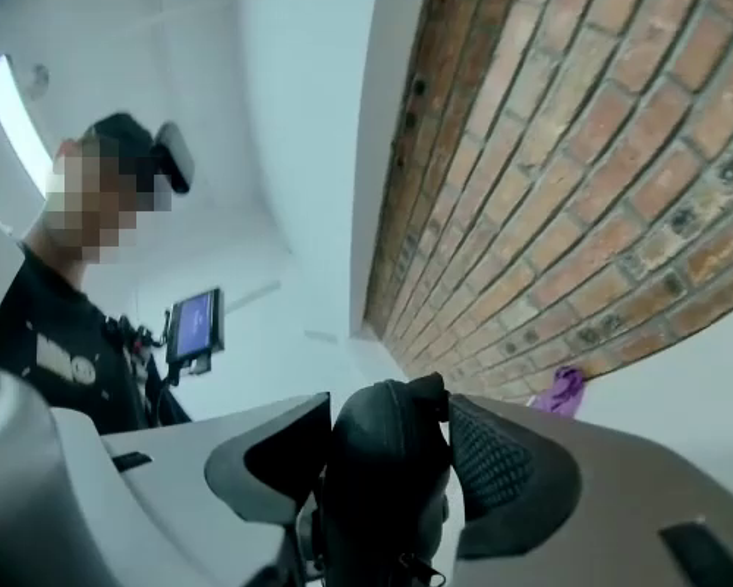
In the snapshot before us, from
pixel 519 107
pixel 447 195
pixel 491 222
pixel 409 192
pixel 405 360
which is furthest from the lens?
pixel 405 360

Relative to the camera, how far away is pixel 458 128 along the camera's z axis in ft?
1.145

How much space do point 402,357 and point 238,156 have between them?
214.4cm

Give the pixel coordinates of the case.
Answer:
(384, 509)

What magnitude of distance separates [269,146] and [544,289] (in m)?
1.427

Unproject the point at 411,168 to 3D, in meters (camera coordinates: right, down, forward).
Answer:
(0.111, -0.323, 0.513)

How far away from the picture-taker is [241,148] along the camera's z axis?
1.634m

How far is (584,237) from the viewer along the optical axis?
24.6 cm

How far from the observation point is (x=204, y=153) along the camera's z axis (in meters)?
1.472

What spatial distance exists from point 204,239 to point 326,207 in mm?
1830

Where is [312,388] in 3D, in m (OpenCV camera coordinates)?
(-0.357, 0.621, 1.390)

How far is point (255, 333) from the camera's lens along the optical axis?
1.532 meters

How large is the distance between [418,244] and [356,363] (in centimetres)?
97.1

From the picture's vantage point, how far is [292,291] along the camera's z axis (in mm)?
1694

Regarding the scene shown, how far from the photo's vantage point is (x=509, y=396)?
1.839 feet

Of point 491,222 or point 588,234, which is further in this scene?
point 491,222

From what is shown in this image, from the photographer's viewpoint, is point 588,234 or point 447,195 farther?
point 447,195

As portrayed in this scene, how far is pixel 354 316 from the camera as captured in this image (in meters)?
1.203
